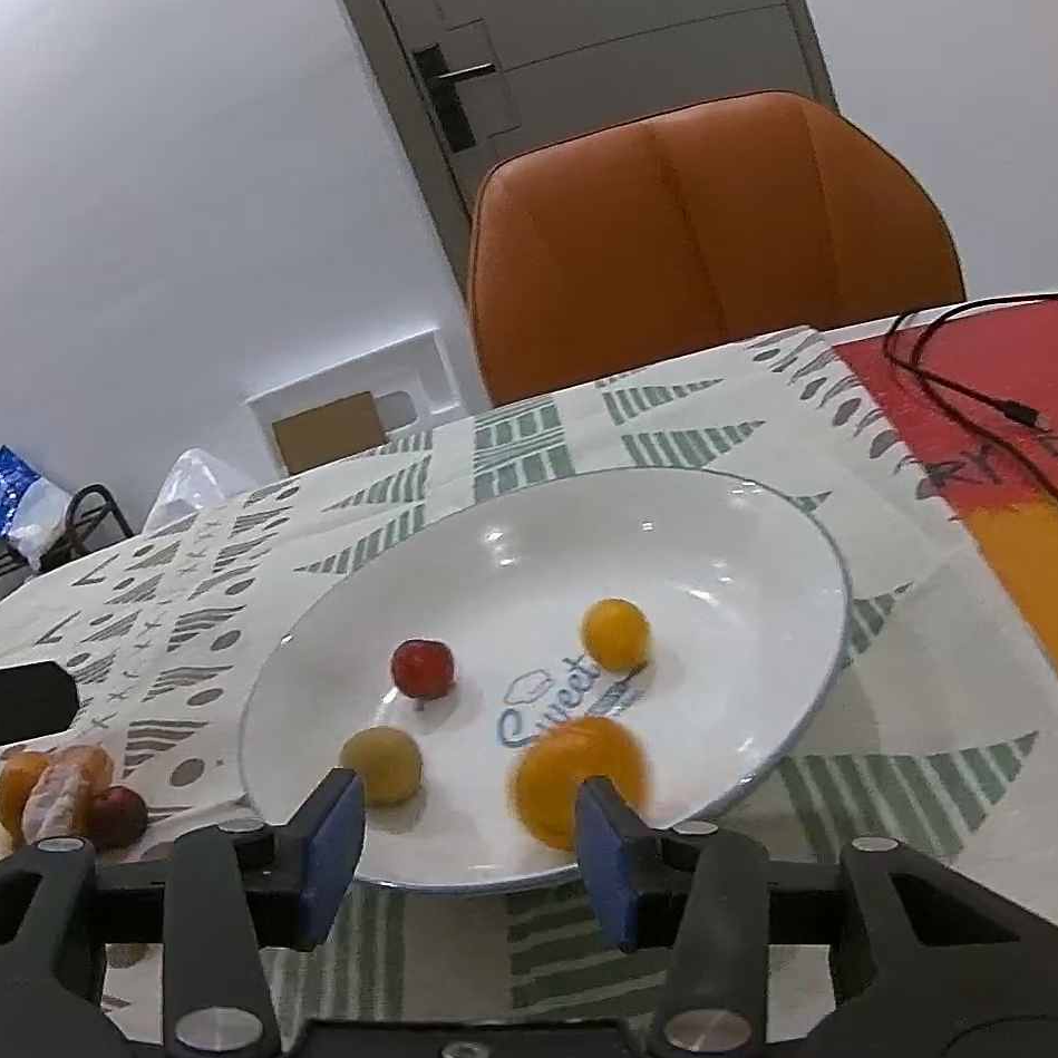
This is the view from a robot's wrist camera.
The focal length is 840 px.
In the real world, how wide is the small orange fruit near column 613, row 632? 0.024m
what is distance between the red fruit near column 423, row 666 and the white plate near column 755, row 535 0.126m
